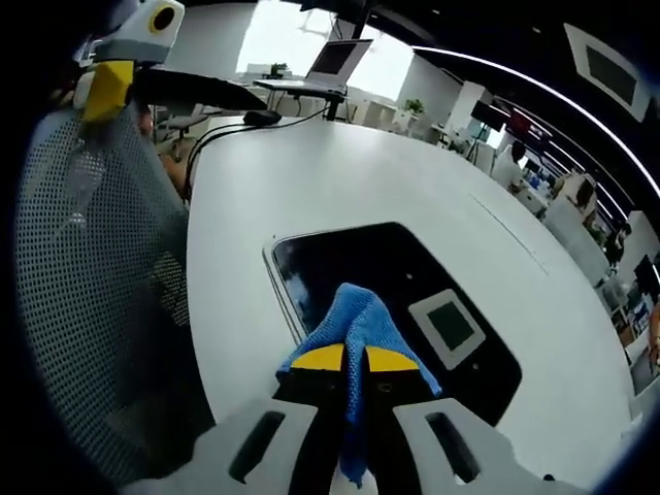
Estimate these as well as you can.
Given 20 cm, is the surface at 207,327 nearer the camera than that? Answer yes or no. Yes.
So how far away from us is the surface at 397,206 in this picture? 29.5 cm.
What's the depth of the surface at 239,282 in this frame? 14.7 cm.
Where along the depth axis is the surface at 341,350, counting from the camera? 10.0 cm.
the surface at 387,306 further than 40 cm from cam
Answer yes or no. No.
